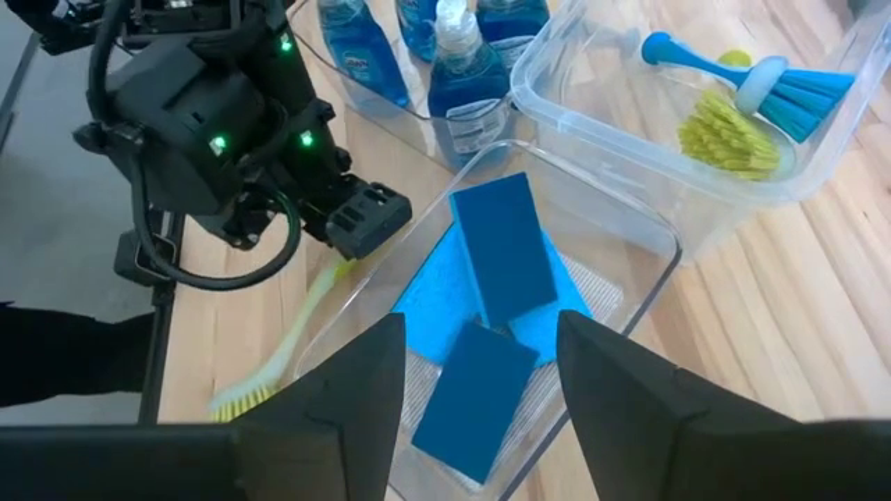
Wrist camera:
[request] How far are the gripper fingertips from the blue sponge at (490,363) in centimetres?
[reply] 24.8 centimetres
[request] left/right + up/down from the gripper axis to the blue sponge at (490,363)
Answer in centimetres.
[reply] 2.7 centimetres to the right / 14.5 centimetres down
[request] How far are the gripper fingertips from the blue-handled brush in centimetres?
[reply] 24.1 centimetres
